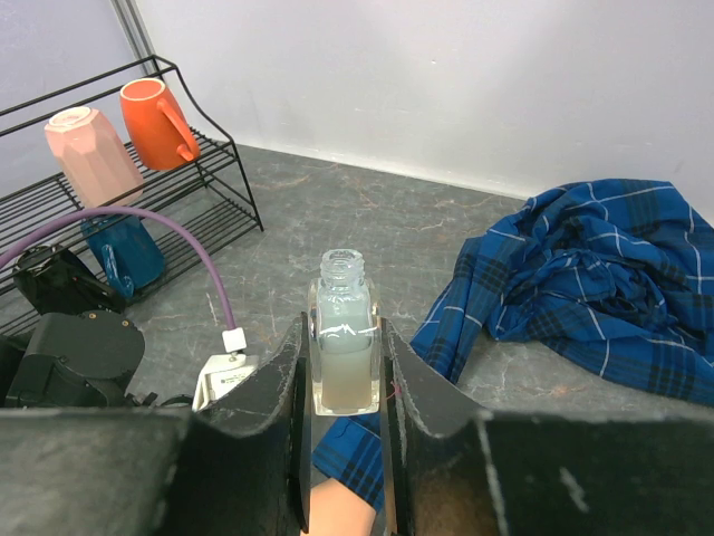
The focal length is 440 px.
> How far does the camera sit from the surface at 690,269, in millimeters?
523
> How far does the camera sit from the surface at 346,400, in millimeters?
135
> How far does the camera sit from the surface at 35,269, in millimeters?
519
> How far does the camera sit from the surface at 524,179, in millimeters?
737
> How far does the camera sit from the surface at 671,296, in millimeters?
500
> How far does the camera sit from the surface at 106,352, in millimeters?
297
